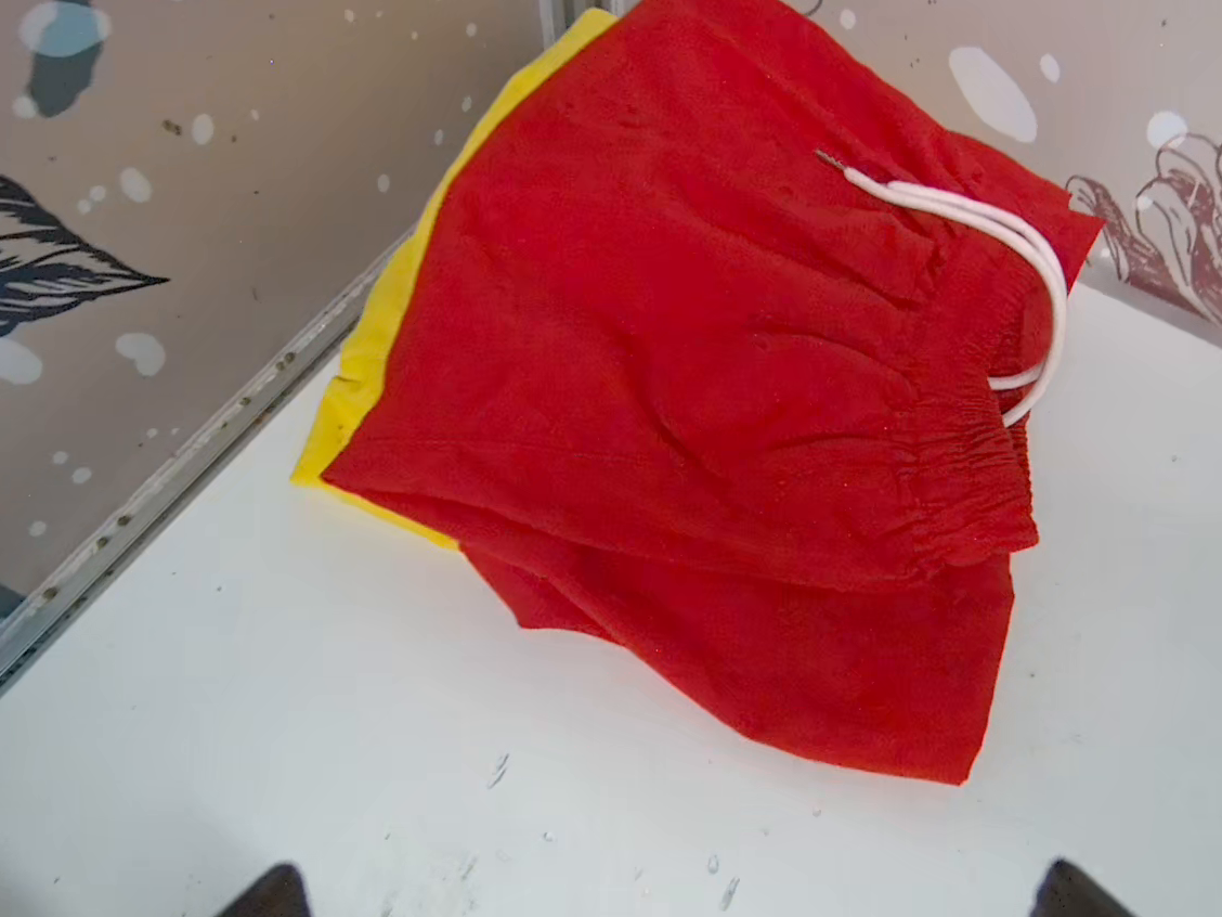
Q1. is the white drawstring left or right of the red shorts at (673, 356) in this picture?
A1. Right.

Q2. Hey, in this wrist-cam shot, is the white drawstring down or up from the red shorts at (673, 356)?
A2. Up.

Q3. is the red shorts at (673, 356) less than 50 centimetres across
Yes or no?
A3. Yes.

